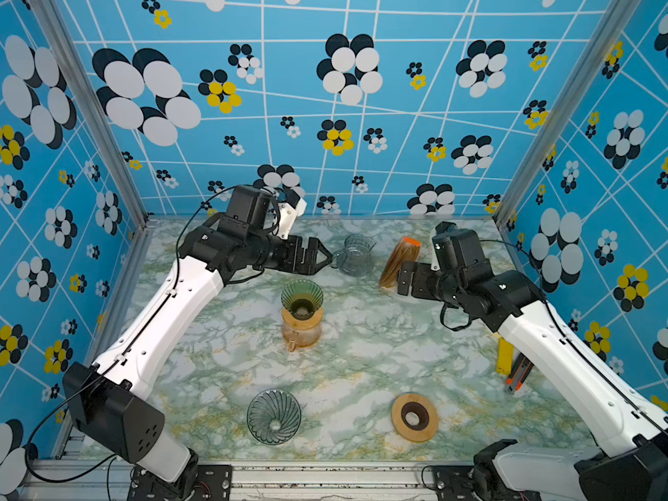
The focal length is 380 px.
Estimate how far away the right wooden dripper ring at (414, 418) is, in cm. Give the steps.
Real size ≈ 10.0 cm
Endpoints: (391, 418), (437, 418)
Apparent size = 437 − 391 = 46 px
Distance = focal length × real size ÷ apparent size = 380 × 10.0 ÷ 46 = 82.6 cm
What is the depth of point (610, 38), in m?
0.808
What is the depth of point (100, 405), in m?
0.461
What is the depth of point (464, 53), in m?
0.877
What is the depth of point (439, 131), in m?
1.039
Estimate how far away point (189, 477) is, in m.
0.665
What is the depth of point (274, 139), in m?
1.061
